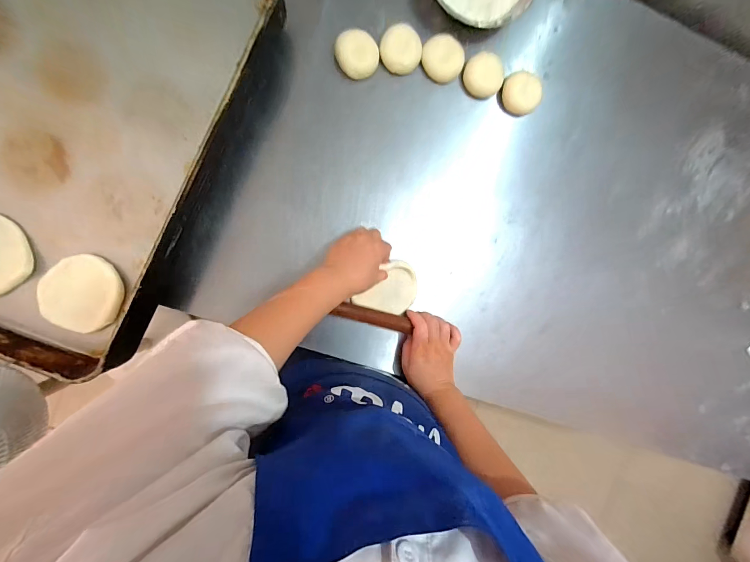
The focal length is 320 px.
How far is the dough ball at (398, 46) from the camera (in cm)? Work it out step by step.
Endpoints: (401, 22), (401, 75)
Real size ≈ 8.7 cm
Size in pixels = 75 − 22 = 53 px
Distance from the camera = focal length × real size / size in pixels = 320 × 8.7 / 53 = 52.5 cm
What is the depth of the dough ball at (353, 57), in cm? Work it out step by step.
Endpoints: (355, 28), (356, 80)
Real size ≈ 8.4 cm
Size in pixels = √((356 − 355)² + (80 − 28)²) = 52 px
Distance from the camera = focal length × real size / size in pixels = 320 × 8.4 / 52 = 51.7 cm
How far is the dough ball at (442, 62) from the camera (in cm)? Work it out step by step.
Endpoints: (442, 33), (442, 84)
Real size ≈ 8.4 cm
Size in pixels = 84 − 33 = 51 px
Distance from the camera = focal length × real size / size in pixels = 320 × 8.4 / 51 = 52.7 cm
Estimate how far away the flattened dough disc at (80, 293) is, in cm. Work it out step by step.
Endpoints: (36, 293), (125, 293)
Real size ≈ 12.2 cm
Size in pixels = 125 − 36 = 89 px
Distance from the camera = focal length × real size / size in pixels = 320 × 12.2 / 89 = 43.9 cm
